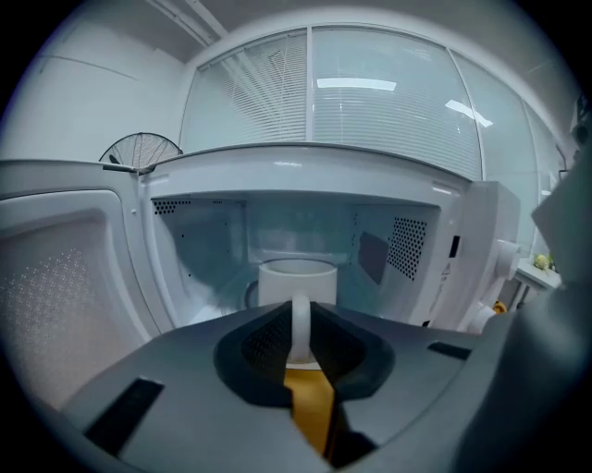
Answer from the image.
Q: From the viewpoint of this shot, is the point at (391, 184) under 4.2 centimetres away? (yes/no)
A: no
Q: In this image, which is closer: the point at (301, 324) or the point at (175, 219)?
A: point at (301, 324)
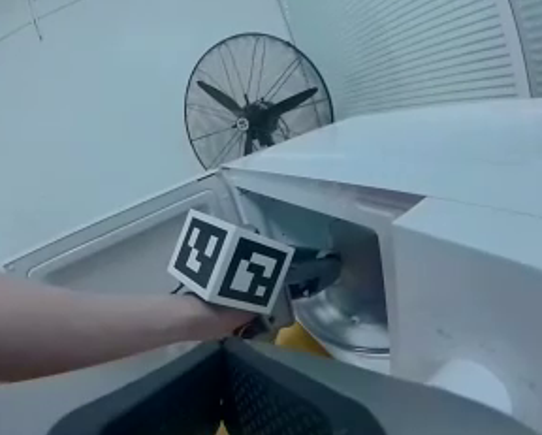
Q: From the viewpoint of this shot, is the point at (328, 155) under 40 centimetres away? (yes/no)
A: yes
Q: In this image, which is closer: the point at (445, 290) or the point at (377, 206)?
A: point at (445, 290)
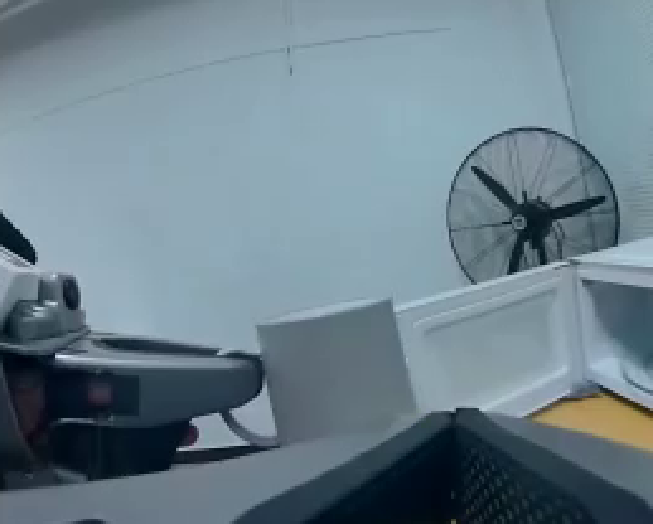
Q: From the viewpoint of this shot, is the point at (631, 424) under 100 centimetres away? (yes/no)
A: yes
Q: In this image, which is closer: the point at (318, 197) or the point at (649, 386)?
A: point at (649, 386)
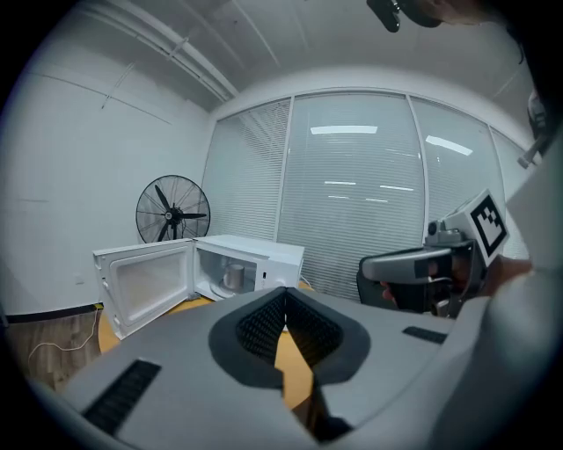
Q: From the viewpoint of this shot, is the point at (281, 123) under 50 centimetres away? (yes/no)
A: no
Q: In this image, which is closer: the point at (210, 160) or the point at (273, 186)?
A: point at (273, 186)
